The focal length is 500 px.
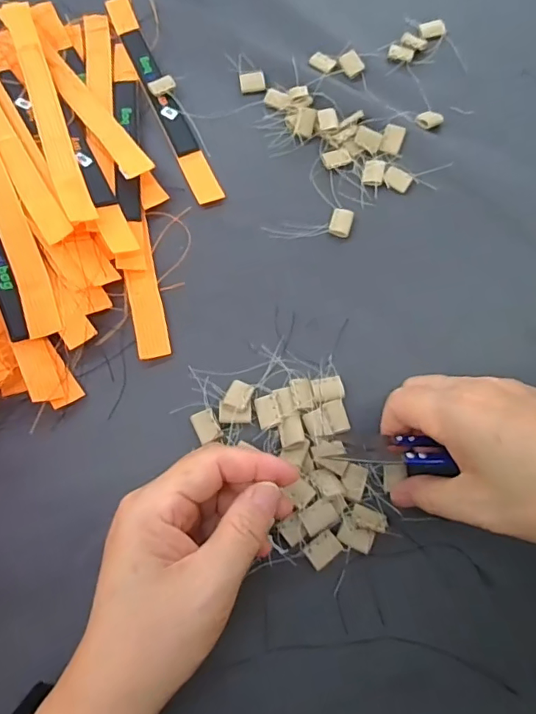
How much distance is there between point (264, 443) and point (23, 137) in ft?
0.91

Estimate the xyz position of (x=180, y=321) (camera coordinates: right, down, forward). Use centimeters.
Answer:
(-5.9, -2.4, 33.9)

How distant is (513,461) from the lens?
23.3 centimetres

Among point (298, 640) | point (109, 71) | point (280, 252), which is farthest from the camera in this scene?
point (109, 71)

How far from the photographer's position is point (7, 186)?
0.34m

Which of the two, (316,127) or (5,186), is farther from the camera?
(316,127)

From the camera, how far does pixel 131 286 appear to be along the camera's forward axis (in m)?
0.34

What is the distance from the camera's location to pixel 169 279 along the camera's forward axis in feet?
1.14

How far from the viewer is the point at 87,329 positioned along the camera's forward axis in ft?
1.06

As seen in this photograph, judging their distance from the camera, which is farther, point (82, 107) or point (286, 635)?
point (82, 107)

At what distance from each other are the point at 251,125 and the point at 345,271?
14.3 cm

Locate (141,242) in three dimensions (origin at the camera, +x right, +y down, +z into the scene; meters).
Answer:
(-0.088, -0.080, 0.346)

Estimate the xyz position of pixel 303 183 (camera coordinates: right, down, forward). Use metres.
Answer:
(0.026, -0.128, 0.365)

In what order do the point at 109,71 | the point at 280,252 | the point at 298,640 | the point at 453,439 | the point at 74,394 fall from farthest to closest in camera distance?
the point at 109,71 > the point at 280,252 > the point at 74,394 > the point at 298,640 > the point at 453,439

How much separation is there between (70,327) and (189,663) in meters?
0.21

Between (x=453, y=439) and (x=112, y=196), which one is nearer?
(x=453, y=439)

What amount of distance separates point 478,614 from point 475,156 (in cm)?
30.6

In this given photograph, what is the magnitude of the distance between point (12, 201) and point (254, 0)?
0.879ft

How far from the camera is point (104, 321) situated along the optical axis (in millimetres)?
334

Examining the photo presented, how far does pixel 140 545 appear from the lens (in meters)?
0.22

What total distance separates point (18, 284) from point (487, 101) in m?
0.37

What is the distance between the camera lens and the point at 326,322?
338 mm

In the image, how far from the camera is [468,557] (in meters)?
0.29
